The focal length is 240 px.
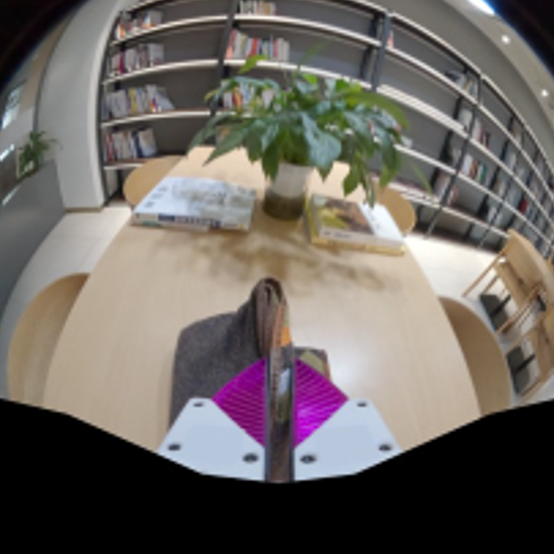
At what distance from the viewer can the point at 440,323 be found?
0.370 metres

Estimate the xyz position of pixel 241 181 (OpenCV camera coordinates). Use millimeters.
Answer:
(-104, -278, 654)

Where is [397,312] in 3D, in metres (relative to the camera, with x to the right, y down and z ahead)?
(0.209, 0.064, 0.378)

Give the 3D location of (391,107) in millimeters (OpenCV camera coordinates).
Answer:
(222, -323, 332)

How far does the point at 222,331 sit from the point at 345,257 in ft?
0.967

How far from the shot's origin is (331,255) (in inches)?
18.18

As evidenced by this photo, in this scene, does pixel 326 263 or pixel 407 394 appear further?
pixel 326 263

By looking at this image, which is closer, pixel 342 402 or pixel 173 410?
pixel 342 402

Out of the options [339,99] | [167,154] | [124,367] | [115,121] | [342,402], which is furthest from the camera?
[167,154]

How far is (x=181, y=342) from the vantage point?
263 millimetres

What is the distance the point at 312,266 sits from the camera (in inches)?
16.95

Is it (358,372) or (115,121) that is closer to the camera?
(358,372)

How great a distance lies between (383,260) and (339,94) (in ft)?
1.200

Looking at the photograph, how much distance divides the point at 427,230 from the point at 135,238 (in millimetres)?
2594

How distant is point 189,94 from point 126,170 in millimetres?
989

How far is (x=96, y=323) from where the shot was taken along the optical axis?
274 millimetres

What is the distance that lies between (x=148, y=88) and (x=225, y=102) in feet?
2.135

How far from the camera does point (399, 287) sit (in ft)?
1.392

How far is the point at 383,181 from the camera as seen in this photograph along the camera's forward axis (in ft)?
1.514

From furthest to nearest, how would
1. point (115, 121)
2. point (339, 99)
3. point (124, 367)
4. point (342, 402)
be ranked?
point (115, 121) > point (339, 99) > point (124, 367) > point (342, 402)

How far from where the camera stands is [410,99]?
1.211 meters

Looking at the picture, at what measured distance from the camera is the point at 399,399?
263 mm

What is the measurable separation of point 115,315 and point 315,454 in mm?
340
